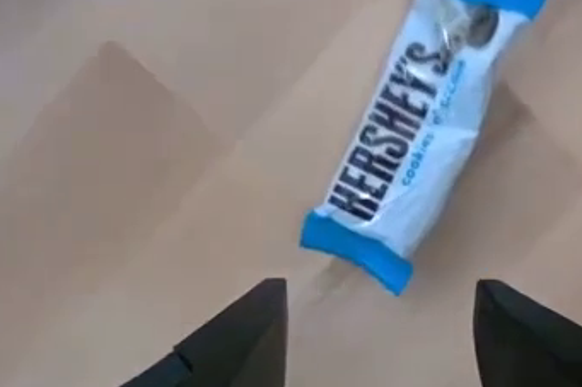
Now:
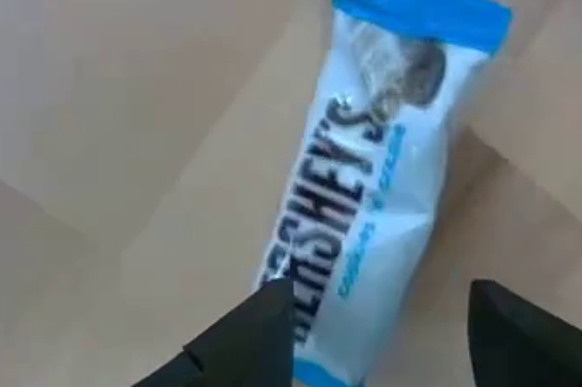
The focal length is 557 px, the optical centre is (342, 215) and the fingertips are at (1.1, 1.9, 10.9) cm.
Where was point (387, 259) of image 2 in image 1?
[442, 159]
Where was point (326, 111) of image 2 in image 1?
[405, 51]
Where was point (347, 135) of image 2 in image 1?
[420, 68]
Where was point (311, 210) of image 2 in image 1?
[386, 121]
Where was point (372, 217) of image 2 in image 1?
[433, 129]
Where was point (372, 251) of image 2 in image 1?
[431, 153]
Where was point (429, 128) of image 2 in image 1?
[483, 65]
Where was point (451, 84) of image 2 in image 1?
[500, 35]
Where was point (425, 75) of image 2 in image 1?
[483, 28]
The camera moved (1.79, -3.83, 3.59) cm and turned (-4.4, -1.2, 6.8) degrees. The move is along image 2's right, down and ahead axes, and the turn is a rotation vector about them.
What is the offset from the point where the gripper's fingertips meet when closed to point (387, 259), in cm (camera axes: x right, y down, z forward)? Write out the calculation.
Same point in image 1: (442, 159)
Lens distortion: small
Corrected for the turn = (442, 159) rotated by (4.4, 1.2, -6.8) degrees = (445, 103)
Parallax in y = 103 − 259 = -156 px
Pixels from centre = 103 − 215 = -112 px
Depth = (focal length × move down − pixels from centre × move ahead) ÷ parallax = (557 × (-3.83) − (-112) × 3.59) ÷ (-156) = (-2133.31 − (-402.08)) ÷ (-156) = -1731.23 ÷ (-156) = 11.1 cm
Right of the camera = (x − centre x) × depth ÷ focal length = (387 − 342) × 11.1 ÷ 557 = 0.9 cm
Down from the camera = (y − centre y) × depth ÷ focal length = (259 − 215) × 11.1 ÷ 557 = 0.9 cm
Offset = (right, down, depth) − fingertips = (0.9, 0.9, 11.1) − (1.1, 1.9, 10.9) = (-0.2, -1.0, 0.2) cm
Between the fingers? maybe
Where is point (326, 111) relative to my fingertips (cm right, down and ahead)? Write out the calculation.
Same point in image 1: (405, 51)
Lens distortion: small
Corrected for the turn = (405, 51) rotated by (4.4, 1.2, -6.8) degrees = (396, -4)
Parallax in y = -4 − 111 = -115 px
Pixels from centre = -4 − 215 = -219 px
Depth = (focal length × move down − pixels from centre × move ahead) ÷ parallax = (557 × (-3.83) − (-219) × 3.59) ÷ (-115) = (-2133.31 − (-786.21)) ÷ (-115) = -1347.1 ÷ (-115) = 11.7 cm
Right of the camera = (x − centre x) × depth ÷ focal length = (326 − 342) × 11.7 ÷ 557 = -0.3 cm
Down from the camera = (y − centre y) × depth ÷ focal length = (111 − 215) × 11.7 ÷ 557 = -2.2 cm
Offset = (right, down, depth) − fingertips = (-0.3, -2.2, 11.7) − (1.1, 1.9, 10.9) = (-1.4, -4.1, 0.8) cm
Between the fingers? no
